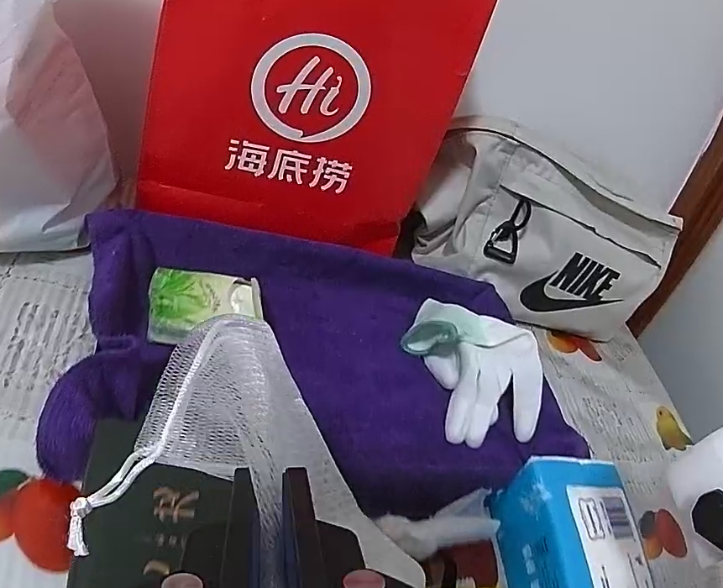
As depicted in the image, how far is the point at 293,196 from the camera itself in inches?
15.94

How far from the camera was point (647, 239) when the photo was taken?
0.537 meters

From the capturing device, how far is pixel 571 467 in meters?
0.301

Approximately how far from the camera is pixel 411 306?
45.4 centimetres

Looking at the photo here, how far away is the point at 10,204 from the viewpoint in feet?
0.935

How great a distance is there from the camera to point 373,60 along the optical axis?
1.138 ft

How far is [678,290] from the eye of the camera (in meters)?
0.712

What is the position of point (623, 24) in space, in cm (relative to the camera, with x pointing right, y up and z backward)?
(32.1, 31.9, -49.3)

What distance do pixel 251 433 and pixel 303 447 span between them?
0.015 metres

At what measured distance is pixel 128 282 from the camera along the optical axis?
31.7 cm

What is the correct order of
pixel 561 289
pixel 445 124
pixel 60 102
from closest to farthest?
pixel 60 102 → pixel 445 124 → pixel 561 289

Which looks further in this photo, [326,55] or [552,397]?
[552,397]

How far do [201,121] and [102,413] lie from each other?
0.226m

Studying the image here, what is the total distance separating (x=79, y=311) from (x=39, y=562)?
0.181m

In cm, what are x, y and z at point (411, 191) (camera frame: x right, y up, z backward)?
(4.4, 8.5, -42.7)

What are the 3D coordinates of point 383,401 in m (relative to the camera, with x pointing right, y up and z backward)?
(0.016, -0.075, -0.360)

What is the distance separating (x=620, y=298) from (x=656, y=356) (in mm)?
286

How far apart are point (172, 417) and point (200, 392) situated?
0.010 metres

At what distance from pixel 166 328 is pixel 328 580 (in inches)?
10.41

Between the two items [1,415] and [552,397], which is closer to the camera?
[1,415]

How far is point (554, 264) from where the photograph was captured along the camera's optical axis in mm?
483

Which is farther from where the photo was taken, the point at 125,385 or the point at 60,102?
the point at 60,102

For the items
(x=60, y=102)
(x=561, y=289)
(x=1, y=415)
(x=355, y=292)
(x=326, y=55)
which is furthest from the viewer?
(x=561, y=289)
